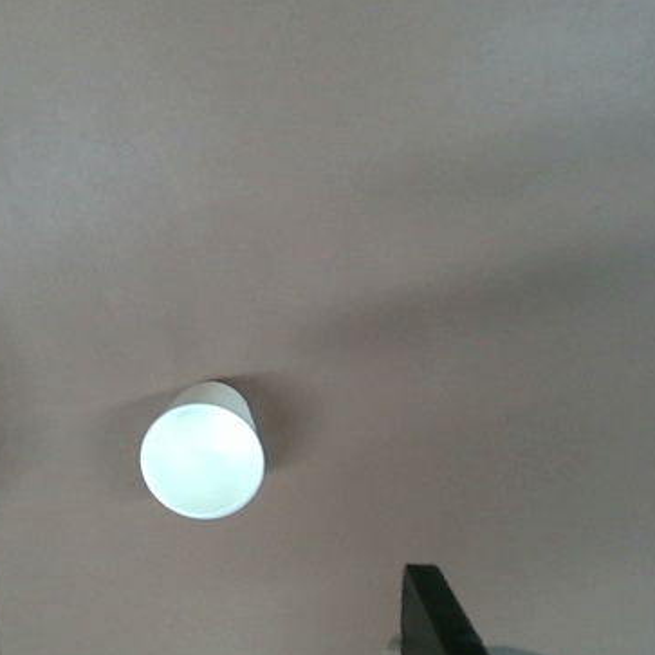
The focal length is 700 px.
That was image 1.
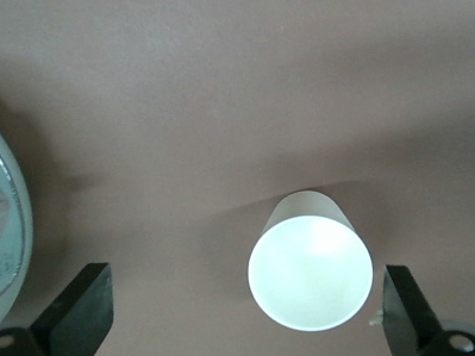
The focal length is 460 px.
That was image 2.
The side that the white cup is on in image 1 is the left.
